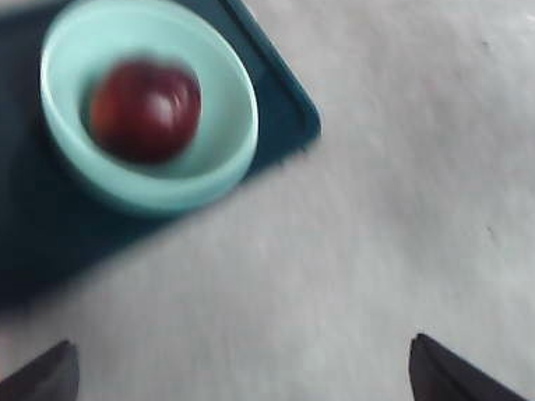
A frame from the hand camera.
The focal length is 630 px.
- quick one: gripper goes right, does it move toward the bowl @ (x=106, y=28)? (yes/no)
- no
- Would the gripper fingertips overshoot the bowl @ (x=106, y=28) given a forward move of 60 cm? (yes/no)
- yes
